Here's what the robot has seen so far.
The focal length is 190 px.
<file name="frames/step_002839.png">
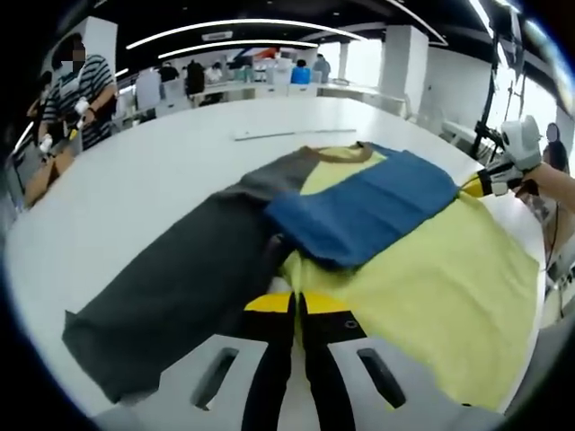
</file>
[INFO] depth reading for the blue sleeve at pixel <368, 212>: 0.18 metres
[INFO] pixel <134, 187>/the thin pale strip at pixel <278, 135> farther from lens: the thin pale strip at pixel <278, 135>
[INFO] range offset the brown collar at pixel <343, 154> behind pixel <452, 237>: 0.12 metres
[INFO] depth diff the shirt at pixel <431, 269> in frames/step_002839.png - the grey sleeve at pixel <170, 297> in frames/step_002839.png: 0.03 metres
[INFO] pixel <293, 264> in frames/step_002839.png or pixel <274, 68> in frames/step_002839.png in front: pixel <293, 264> in frames/step_002839.png
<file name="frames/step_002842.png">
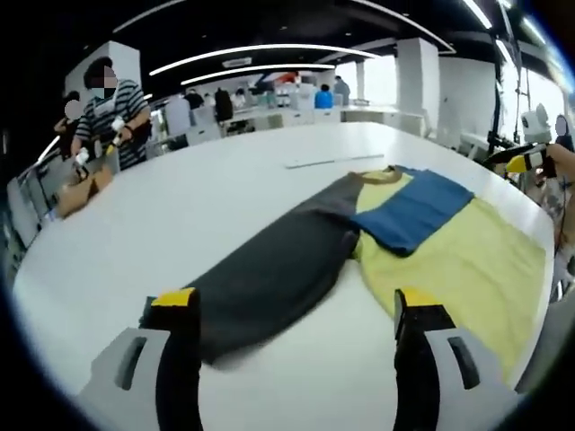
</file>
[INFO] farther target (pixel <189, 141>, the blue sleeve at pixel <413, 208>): pixel <189, 141>
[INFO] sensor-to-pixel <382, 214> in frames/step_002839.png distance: 0.18 metres
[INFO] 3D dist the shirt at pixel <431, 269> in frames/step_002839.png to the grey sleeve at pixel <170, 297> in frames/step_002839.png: 0.22 metres
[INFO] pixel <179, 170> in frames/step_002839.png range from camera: 0.26 metres
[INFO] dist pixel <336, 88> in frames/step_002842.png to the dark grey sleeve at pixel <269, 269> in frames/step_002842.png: 4.15 metres
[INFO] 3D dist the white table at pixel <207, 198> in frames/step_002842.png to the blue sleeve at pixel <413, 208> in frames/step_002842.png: 0.38 metres
